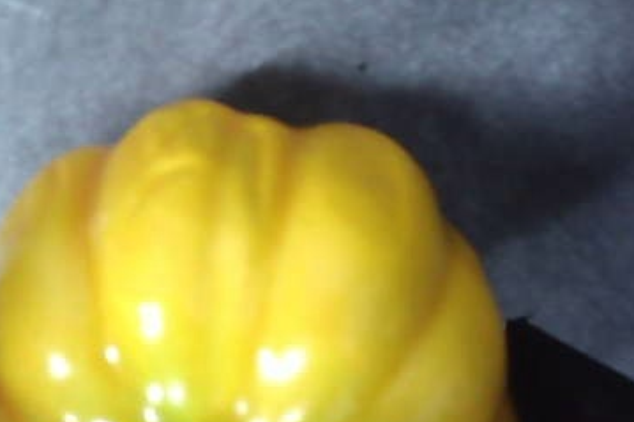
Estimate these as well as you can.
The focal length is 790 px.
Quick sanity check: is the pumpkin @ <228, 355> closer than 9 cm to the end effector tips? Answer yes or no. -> yes
